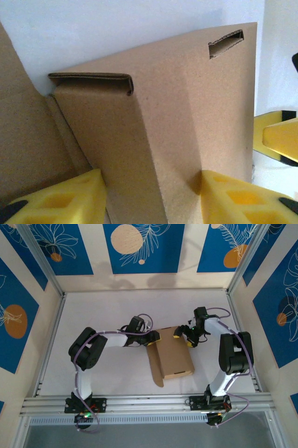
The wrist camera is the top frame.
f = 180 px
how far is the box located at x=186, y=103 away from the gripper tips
1.8 inches
